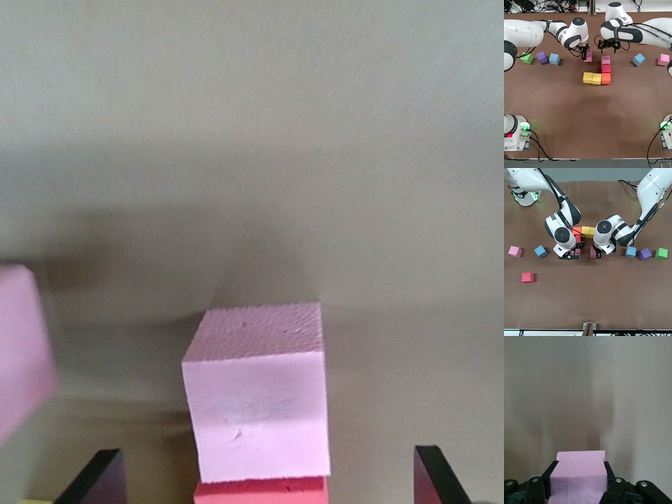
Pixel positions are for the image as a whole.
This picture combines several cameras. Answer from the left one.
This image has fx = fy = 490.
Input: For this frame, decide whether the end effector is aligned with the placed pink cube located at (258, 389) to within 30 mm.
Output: yes
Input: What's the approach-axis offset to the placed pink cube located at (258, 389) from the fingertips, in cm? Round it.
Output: 4
